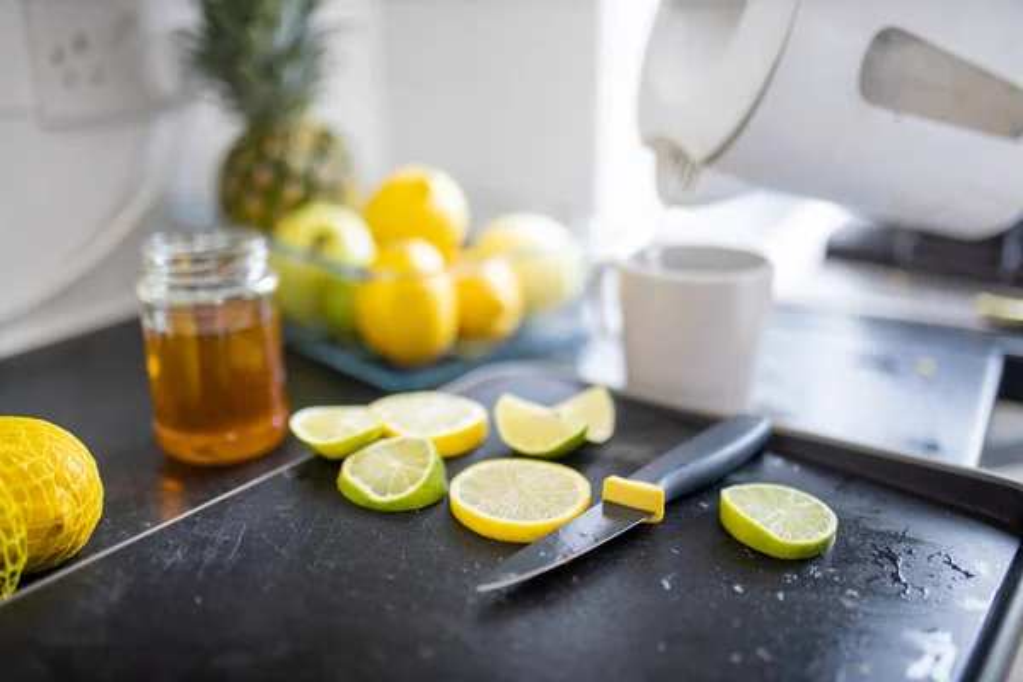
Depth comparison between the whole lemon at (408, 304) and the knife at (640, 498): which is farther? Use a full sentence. Between the whole lemon at (408, 304) and the knife at (640, 498), the greater distance from the camera belongs to the whole lemon.
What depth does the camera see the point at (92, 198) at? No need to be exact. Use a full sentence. The camera is separated from the point at (92, 198) by 36 inches.
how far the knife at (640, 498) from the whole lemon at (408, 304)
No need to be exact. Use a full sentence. Taking depth into account, the knife at (640, 498) and the whole lemon at (408, 304) are 8 inches apart.
